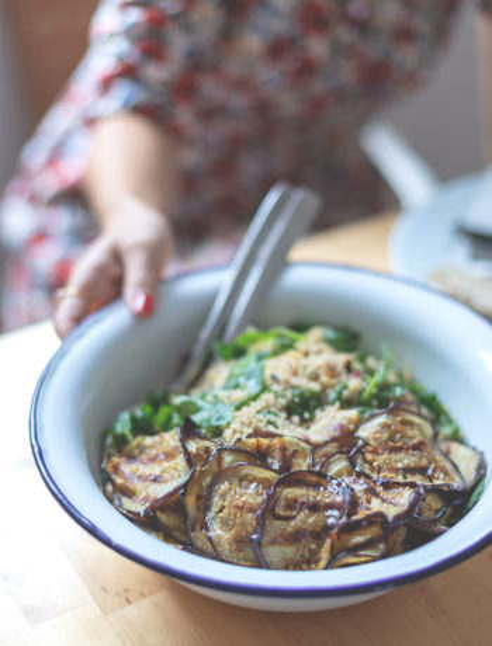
Query: Need depth of the roasted eggplant slice at <404, 452> from the camera. Give it in cm. Answer in a sentence.
Result: The roasted eggplant slice at <404, 452> is at a depth of 67.4 centimetres.
